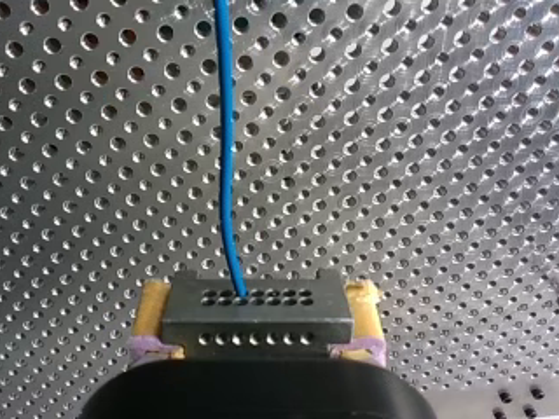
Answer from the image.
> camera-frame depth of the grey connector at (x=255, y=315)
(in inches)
Approx. 4.4 inches
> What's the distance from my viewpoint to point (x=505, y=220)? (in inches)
Approx. 14.8 inches
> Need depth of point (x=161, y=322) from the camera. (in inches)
Approx. 4.5 inches
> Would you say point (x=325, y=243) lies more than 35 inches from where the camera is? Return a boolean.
False
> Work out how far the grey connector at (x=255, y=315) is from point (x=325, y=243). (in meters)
Approx. 0.259 meters
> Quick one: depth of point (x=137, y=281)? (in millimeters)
Approx. 372 millimeters
